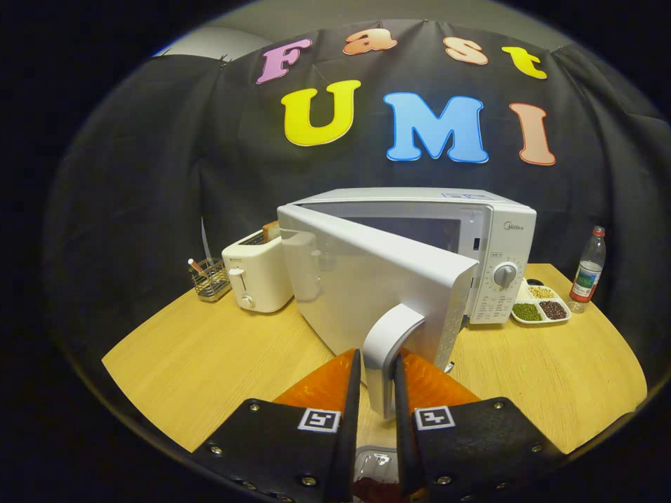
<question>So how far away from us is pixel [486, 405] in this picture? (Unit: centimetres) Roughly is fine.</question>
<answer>5 centimetres.</answer>
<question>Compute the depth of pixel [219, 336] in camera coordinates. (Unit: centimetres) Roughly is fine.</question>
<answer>40 centimetres.</answer>
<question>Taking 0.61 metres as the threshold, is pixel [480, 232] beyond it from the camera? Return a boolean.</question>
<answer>False</answer>
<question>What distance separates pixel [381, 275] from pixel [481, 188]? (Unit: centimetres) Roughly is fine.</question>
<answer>69 centimetres.</answer>
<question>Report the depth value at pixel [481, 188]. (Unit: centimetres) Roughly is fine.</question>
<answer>61 centimetres.</answer>
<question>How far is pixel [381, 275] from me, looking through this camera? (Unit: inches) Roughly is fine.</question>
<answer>6 inches.</answer>
